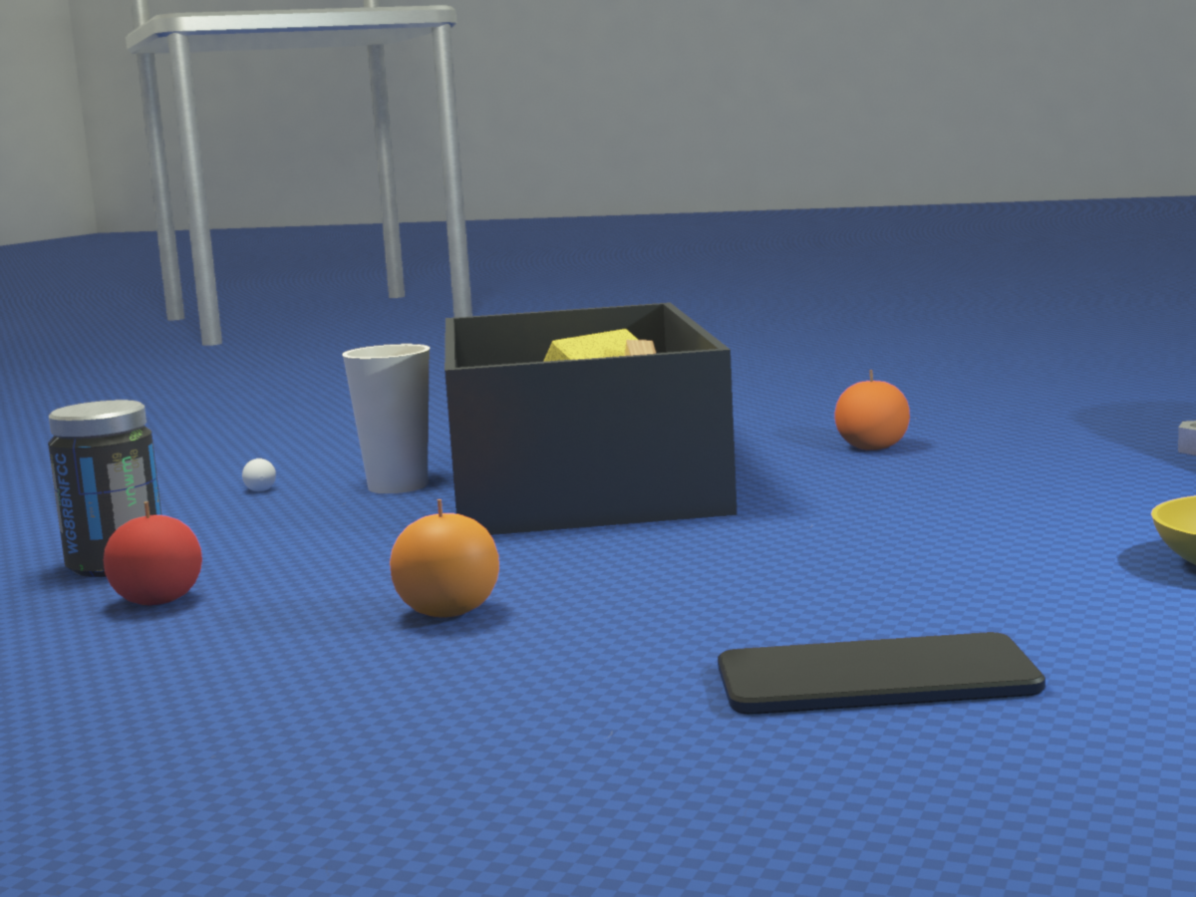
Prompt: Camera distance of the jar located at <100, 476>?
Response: about 1.018 m

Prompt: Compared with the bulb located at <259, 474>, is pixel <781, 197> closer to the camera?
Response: no

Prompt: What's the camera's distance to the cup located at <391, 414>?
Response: about 1.208 m

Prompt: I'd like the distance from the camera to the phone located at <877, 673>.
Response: about 0.755 m

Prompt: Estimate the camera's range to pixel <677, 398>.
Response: about 1.078 m

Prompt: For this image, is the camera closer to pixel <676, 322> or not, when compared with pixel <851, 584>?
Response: no

